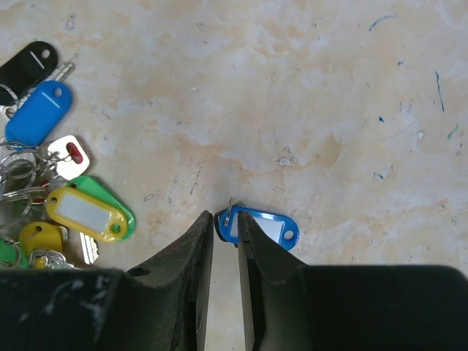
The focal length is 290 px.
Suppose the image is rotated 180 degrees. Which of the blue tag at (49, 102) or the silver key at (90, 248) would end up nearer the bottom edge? The blue tag
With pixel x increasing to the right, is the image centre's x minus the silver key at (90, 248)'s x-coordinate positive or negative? Positive
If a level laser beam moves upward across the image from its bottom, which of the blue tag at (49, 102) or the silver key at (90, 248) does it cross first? The silver key
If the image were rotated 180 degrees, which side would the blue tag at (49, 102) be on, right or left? Right
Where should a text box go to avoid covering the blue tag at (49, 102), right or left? Right
